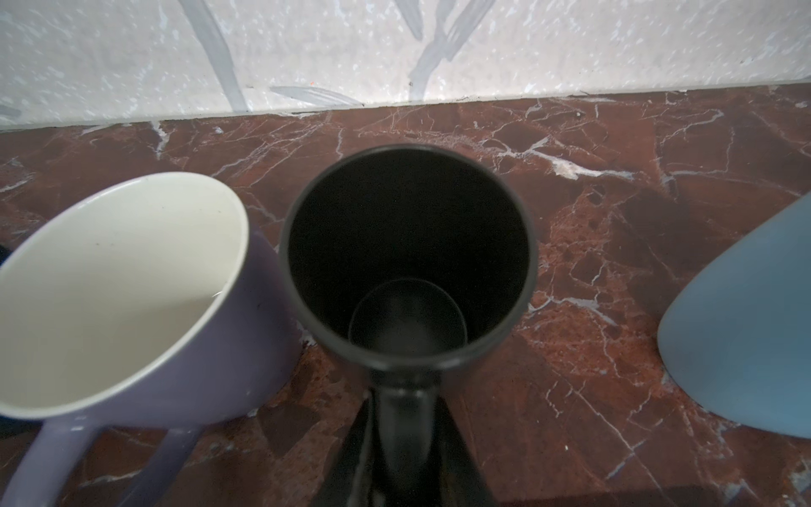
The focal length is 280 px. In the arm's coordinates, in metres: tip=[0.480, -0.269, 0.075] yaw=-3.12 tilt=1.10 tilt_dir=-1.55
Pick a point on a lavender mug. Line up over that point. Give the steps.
Lavender mug: pixel (99, 356)
Spot straight below the gripper: (404, 412)
Gap right in the picture ~ -0.122 m
Gap up in the picture ~ 0.022 m
Picture right, in the arm's axes = (cos(yaw), sin(yaw)) = (cos(-3.12), sin(-3.12)) = (-1.000, -0.022)
Picture up, in the arm's axes = (-sin(yaw), cos(yaw)) = (0.022, -1.000)
Move = gap right * picture right + gap up * picture up = -0.122 * (-1.000, -0.022) + 0.022 * (0.022, -1.000) = (0.122, -0.019) m
Target = tip + move = (0.480, -0.269) + (0.122, -0.019) = (0.602, -0.288) m
Length of the move = sqrt(0.122**2 + (-0.019)**2) = 0.123 m
Lined up before moving (within 0.02 m)? 0.123 >= 0.02, so no
